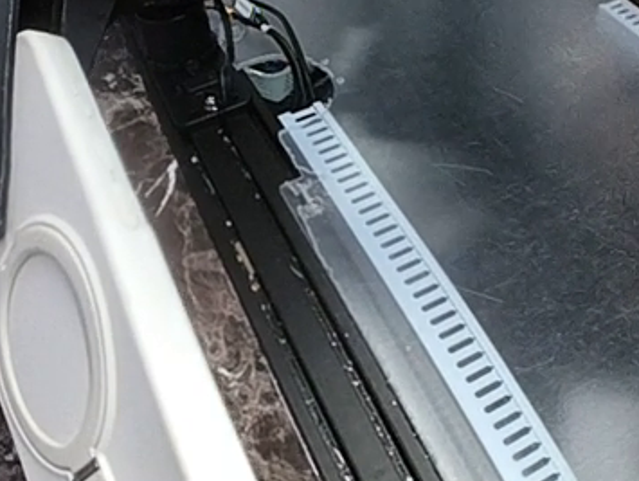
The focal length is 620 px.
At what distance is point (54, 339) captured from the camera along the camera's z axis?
12.3 centimetres

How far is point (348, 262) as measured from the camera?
41.0cm

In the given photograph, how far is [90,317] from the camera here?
0.112m

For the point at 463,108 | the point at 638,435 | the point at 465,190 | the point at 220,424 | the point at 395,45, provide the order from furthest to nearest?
the point at 395,45
the point at 463,108
the point at 465,190
the point at 638,435
the point at 220,424

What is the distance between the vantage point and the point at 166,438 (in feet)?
0.317

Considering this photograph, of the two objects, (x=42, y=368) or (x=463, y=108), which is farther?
(x=463, y=108)

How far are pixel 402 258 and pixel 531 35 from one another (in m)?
0.290

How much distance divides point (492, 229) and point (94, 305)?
1.142ft

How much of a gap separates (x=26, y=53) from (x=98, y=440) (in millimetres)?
91

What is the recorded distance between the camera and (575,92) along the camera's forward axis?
0.496 metres

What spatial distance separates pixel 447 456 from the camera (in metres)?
0.329

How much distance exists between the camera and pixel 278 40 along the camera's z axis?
539mm

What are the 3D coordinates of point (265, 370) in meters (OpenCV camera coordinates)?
(-0.032, 0.079, 0.369)

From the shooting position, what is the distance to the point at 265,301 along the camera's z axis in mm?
405

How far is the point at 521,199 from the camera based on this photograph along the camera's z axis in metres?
0.432

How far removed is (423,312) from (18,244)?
0.290 meters

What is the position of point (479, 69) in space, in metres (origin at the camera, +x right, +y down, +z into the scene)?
(0.144, -0.148, 0.520)

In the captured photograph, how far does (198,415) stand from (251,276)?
31.9 centimetres

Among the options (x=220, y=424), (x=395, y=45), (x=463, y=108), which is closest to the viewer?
(x=220, y=424)

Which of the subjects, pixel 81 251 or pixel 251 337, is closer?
pixel 81 251

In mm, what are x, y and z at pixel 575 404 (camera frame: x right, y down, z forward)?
(154, 96, 339)

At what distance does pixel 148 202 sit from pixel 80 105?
337 mm

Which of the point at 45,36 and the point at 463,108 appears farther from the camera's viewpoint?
the point at 463,108
